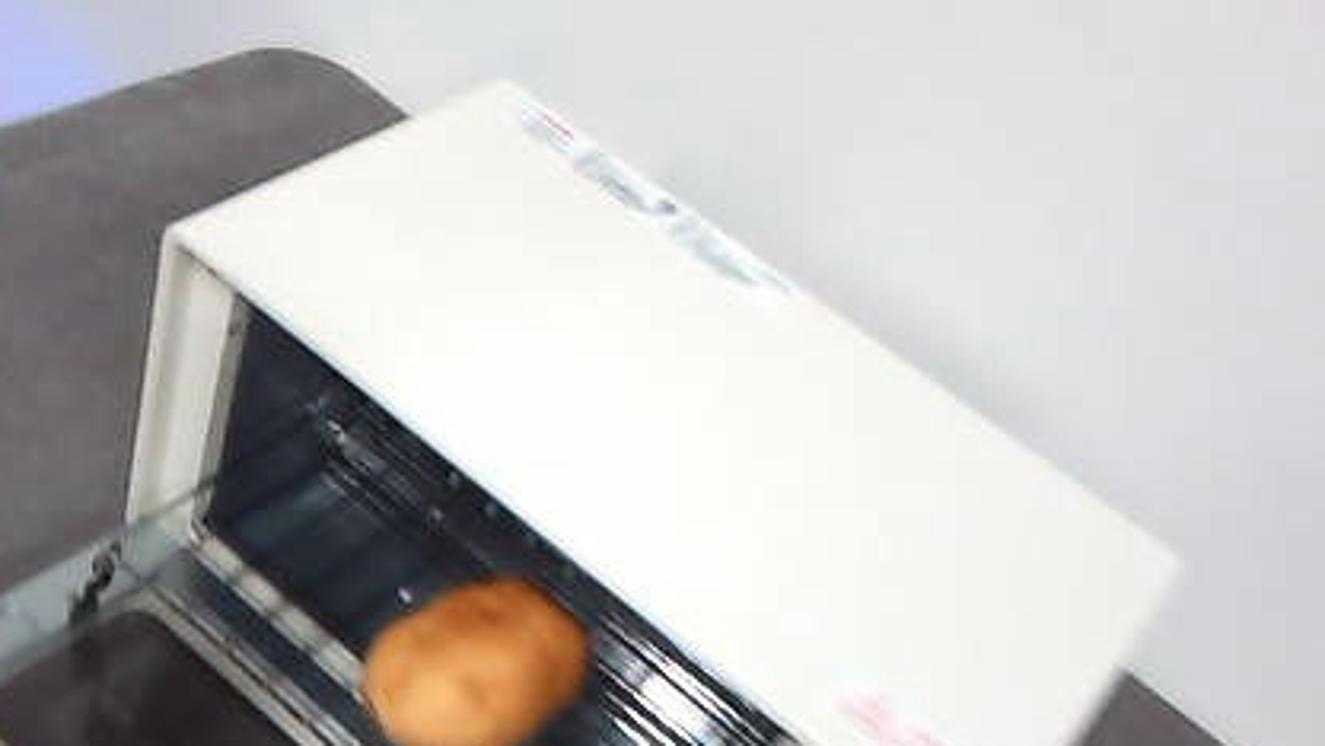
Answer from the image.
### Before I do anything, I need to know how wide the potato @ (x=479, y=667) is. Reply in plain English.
It's about 83 mm across.

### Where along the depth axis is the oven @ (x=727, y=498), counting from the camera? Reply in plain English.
498 mm, roughly.

